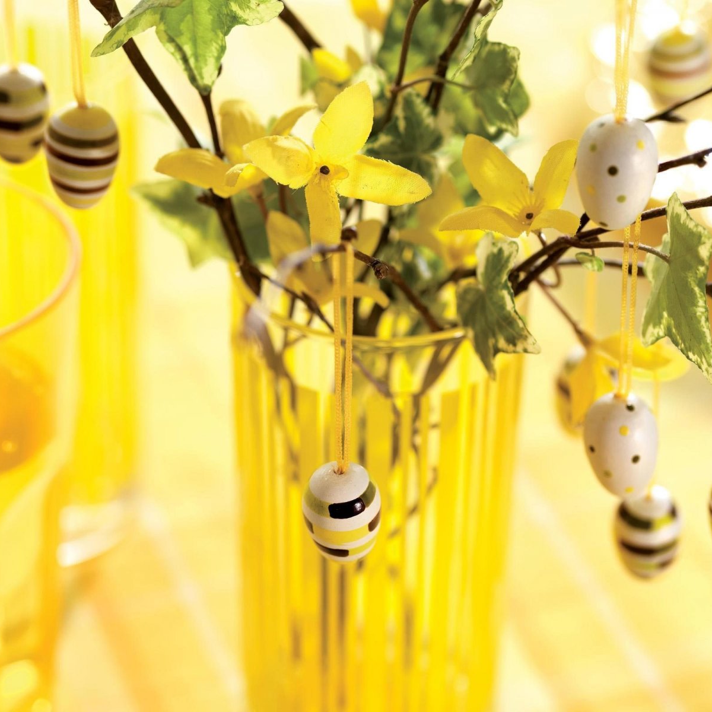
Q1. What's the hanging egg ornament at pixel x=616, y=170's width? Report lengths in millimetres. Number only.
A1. 22

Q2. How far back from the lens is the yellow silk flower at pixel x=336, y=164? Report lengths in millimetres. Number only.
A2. 575

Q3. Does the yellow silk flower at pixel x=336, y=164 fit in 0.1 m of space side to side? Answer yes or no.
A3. Yes

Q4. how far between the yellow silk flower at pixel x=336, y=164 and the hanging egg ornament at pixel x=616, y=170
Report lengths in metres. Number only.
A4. 0.079

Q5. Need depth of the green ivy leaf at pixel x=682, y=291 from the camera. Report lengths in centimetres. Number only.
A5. 58.5

